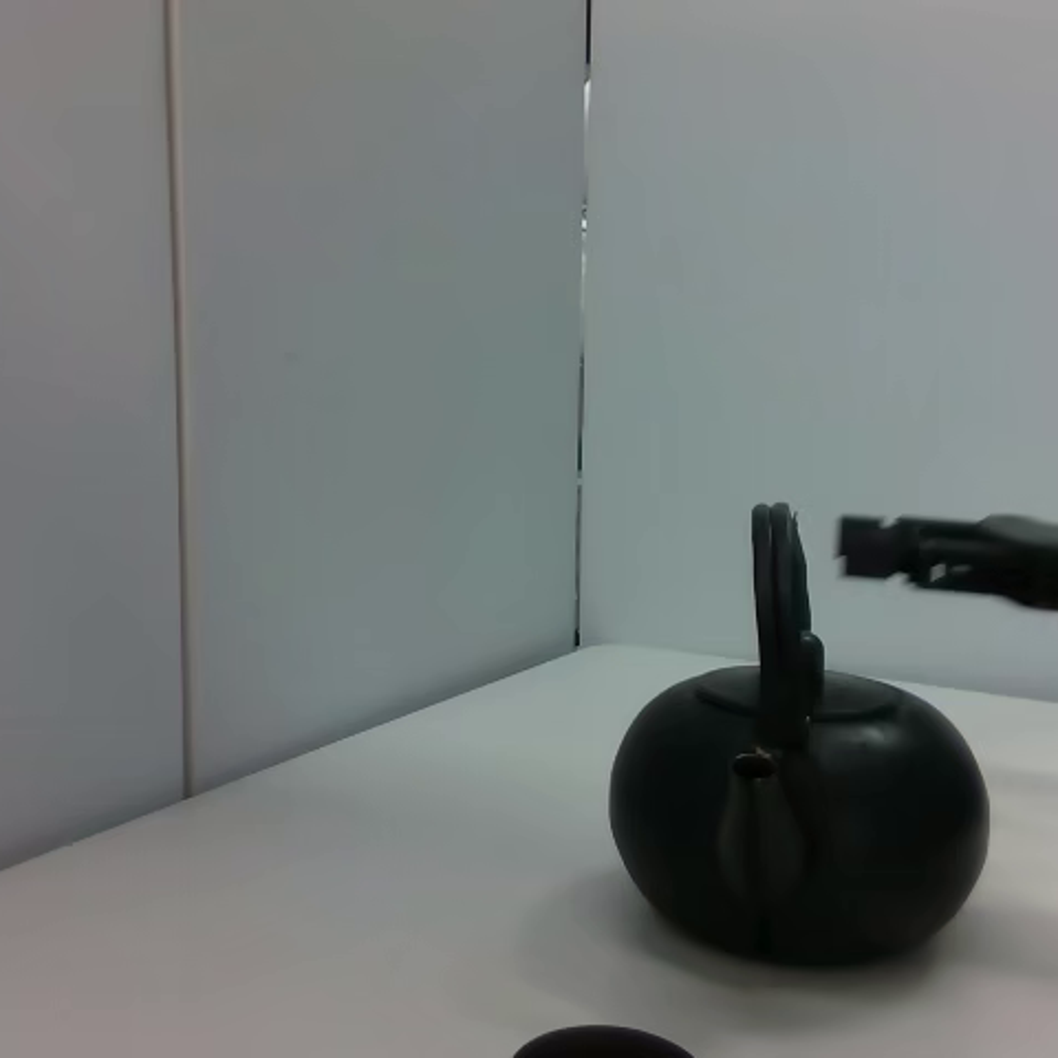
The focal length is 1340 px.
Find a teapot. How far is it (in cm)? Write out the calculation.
Position in the image: (801, 805)
Endpoints: (633, 883), (891, 686)
Size in the image = sqrt((891 - 633)^2 + (883 - 686)^2) = 325 px
Physical size ≈ 11.5 cm
Depth = focal length * physical size / size in the image = 1340 * 11.5 / 325 = 47.4 cm
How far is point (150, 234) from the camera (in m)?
0.594
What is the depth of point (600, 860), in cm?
56.0
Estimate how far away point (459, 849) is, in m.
0.572
